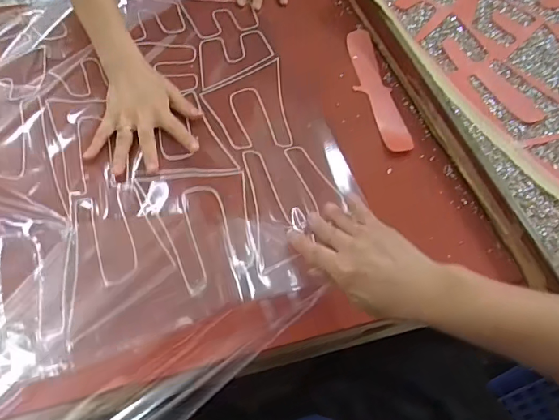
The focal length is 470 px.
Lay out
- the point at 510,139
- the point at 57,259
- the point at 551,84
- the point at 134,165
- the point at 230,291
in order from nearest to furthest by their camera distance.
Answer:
the point at 230,291, the point at 57,259, the point at 134,165, the point at 510,139, the point at 551,84

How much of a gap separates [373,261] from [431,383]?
0.581ft

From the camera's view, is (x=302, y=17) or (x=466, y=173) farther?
(x=302, y=17)

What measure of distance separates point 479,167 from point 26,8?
659mm

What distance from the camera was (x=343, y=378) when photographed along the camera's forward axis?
1.654 feet

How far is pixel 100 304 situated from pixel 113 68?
1.037 feet

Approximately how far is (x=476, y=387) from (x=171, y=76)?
532 mm

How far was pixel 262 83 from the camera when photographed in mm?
633

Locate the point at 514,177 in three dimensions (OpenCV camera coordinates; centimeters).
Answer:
(28.3, -3.9, 57.1)

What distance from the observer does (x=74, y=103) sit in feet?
1.913

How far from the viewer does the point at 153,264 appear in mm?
464

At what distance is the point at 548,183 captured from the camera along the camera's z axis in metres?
0.561

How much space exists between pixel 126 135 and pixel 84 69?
0.423ft

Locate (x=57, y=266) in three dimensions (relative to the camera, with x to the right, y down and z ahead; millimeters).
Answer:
(-223, 57, 475)

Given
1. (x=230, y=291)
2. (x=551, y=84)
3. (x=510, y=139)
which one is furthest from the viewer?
(x=551, y=84)

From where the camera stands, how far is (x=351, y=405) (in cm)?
50.2

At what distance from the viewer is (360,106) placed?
638 mm

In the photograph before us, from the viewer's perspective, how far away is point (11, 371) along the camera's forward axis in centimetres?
41.0

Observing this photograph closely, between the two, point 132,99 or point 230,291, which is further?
point 132,99

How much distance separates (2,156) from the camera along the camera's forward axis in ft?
1.626

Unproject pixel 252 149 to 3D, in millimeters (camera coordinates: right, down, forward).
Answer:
(-32, -70, 549)

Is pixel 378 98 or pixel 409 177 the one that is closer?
pixel 409 177

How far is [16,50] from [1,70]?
0.124ft
